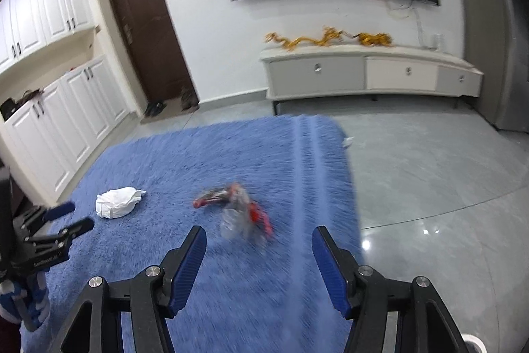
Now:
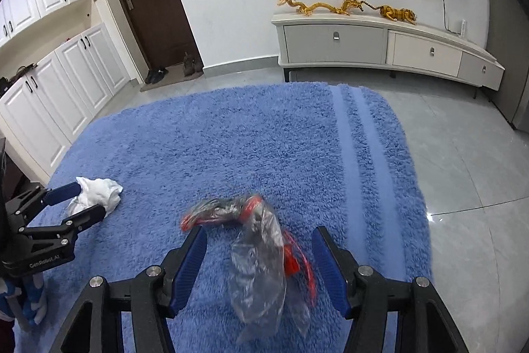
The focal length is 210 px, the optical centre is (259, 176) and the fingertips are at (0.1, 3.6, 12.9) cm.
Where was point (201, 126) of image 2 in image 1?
[203, 150]
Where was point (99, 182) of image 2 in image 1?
[126, 190]
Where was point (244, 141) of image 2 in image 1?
[232, 158]
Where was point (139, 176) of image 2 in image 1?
[160, 184]
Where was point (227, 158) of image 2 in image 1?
[222, 168]
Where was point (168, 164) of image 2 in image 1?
[182, 174]
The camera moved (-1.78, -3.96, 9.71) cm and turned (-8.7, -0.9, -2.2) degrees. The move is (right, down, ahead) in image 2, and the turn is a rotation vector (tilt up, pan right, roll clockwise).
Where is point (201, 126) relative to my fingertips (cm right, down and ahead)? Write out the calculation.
Same point in image 1: (203, 150)
Lens distortion: small
Corrected for the turn = (203, 150) rotated by (8.7, 0.9, 2.2) degrees = (206, 115)
Disparity in y = 115 - 126 = -11 px
Pixels from centre = 115 - 176 = -61 px
Depth = (focal length * move down - pixels from centre * move ahead) / disparity = (210 * (-3.96) - (-61) * 9.71) / (-11) = (-831.6 - (-592.31)) / (-11) = -239.29 / (-11) = 21.8 cm
Right of the camera: about -6.3 cm
Down from the camera: about -5.4 cm
Offset = (right, down, depth) - fingertips = (-6.3, -5.4, 21.8) - (0.1, 3.6, 12.9) = (-6.4, -9.0, 8.9) cm
Between the fingers? no
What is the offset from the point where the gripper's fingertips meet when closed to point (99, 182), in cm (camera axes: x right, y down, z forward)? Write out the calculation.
Same point in image 1: (126, 190)
Lens distortion: too large to triangulate
Estimated depth: about 18.1 cm
Right of the camera: about -17.6 cm
Down from the camera: about 0.7 cm
Offset = (right, down, depth) - fingertips = (-17.6, 0.7, 18.1) - (0.1, 3.6, 12.9) = (-17.7, -2.9, 5.2) cm
Between the fingers? no
